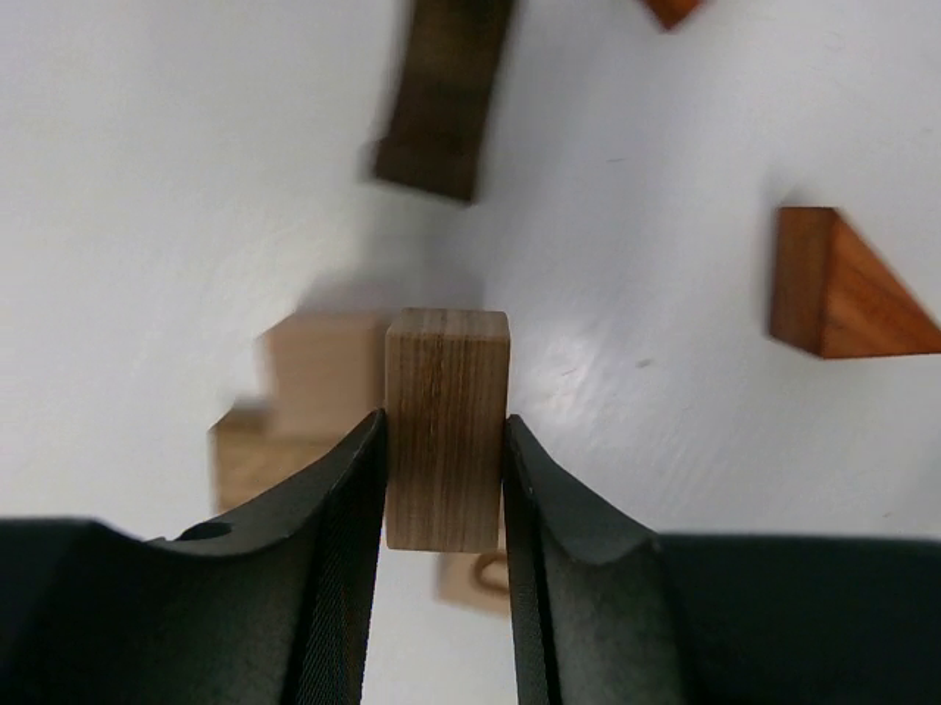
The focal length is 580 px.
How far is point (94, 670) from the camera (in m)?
0.039
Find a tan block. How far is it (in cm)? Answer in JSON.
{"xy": [325, 356], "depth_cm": 16.2}
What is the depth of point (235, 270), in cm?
17.6
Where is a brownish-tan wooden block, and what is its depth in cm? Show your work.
Location: (841, 307)
Endpoints: (854, 231), (854, 357)
Span in the image = 357 - 231 = 126 px
Real span ≈ 3.5 cm
Depth = focal length × real span / span in the image = 580 × 3.5 / 126 = 16.1 cm
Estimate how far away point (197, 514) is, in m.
0.197
